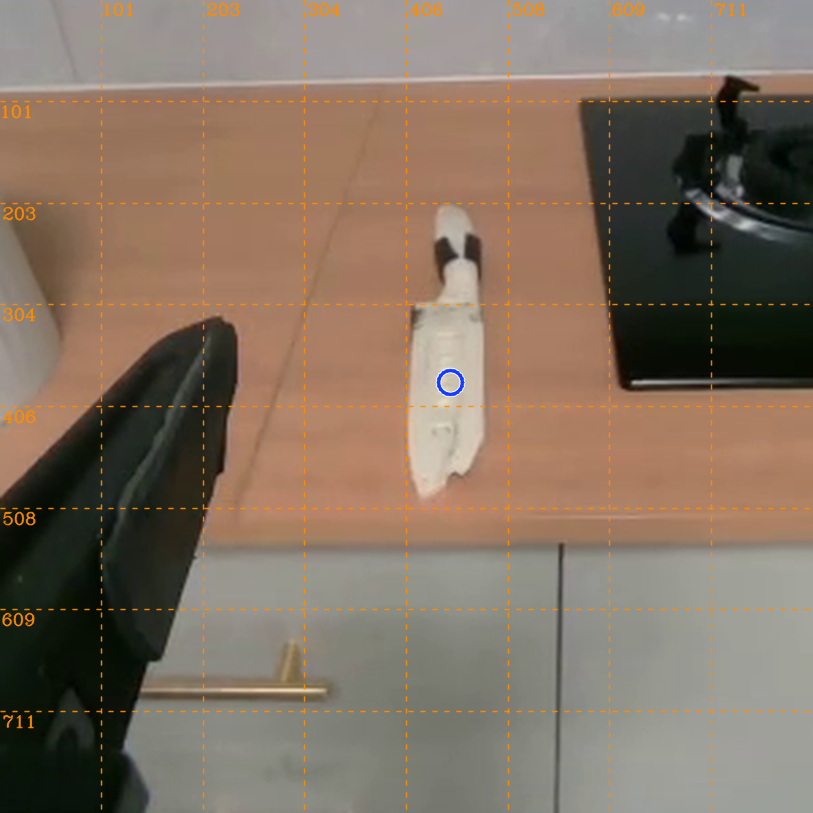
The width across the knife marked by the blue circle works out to 1.5 inches.
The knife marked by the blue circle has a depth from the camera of 18.2 inches.
